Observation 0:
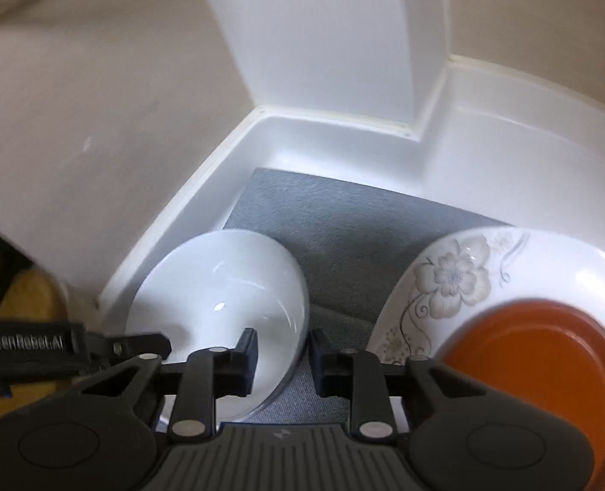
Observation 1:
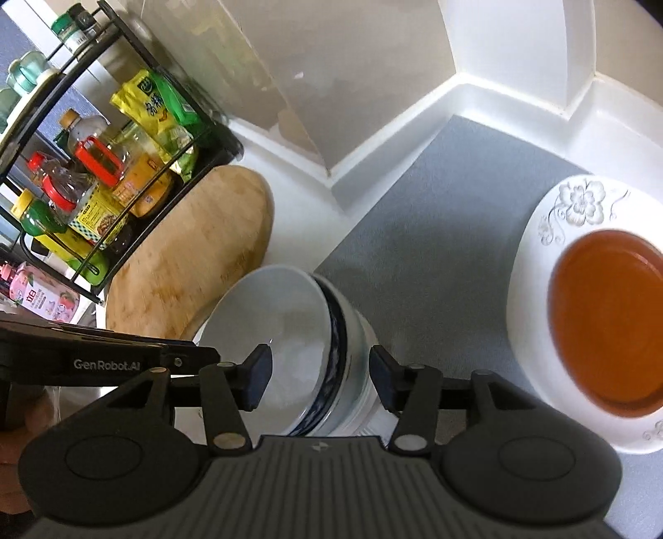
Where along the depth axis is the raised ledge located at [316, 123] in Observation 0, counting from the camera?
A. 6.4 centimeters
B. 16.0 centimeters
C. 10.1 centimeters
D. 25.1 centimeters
D.

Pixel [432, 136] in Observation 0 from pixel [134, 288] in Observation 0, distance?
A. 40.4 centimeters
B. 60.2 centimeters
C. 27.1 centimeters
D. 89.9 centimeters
C.

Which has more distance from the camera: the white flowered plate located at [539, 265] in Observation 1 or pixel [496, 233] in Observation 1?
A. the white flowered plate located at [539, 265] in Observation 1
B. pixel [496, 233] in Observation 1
B.

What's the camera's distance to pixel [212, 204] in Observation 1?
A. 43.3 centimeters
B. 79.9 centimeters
A.

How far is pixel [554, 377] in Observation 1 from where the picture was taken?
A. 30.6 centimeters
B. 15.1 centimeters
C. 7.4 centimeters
B.

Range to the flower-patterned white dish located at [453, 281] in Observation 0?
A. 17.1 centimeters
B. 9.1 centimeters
A.

